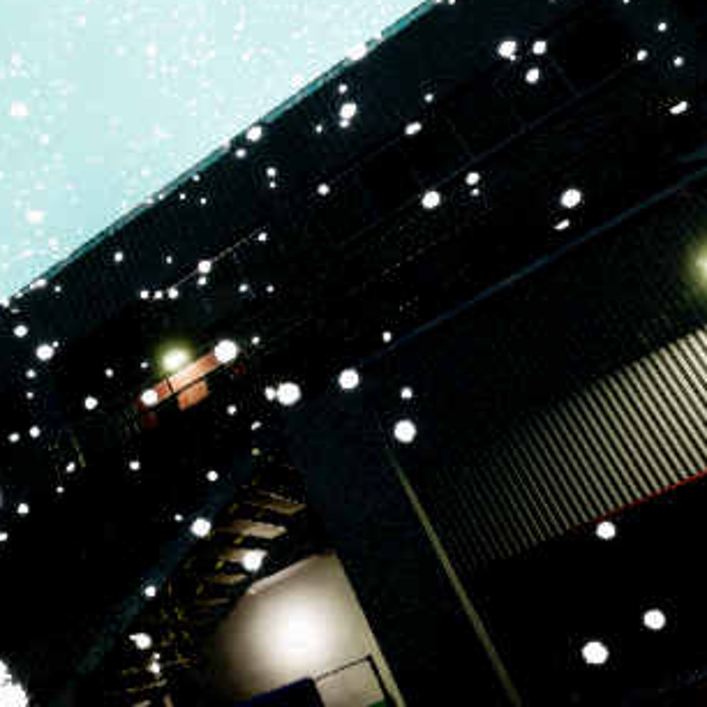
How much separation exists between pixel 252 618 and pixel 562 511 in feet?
34.0

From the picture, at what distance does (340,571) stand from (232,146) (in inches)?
430

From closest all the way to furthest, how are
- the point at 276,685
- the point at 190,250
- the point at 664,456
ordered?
1. the point at 664,456
2. the point at 276,685
3. the point at 190,250

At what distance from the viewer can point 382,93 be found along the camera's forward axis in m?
18.9

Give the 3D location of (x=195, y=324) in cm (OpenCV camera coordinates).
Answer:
(-410, -69, 1858)

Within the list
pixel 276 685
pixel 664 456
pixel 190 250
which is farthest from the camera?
pixel 190 250

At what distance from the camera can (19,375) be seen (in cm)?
1918

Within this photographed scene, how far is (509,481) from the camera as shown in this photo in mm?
7700

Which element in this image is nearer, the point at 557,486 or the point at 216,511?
the point at 557,486

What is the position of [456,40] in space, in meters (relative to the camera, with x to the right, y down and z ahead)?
(2.03, -6.88, 18.75)

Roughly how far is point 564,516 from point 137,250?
1497 centimetres

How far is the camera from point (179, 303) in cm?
1887

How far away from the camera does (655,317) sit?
7.86 meters

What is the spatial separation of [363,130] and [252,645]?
12.2 metres

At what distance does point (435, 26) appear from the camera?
748 inches

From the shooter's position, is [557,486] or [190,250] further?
[190,250]

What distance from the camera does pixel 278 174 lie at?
18.8m

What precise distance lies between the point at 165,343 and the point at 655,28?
12.3 metres

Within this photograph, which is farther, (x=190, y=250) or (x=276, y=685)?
(x=190, y=250)

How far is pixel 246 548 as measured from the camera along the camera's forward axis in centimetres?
1018

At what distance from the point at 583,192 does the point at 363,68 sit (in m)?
7.92

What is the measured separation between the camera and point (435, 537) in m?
7.54

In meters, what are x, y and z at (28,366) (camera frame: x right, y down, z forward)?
(-8.94, 0.31, 19.18)
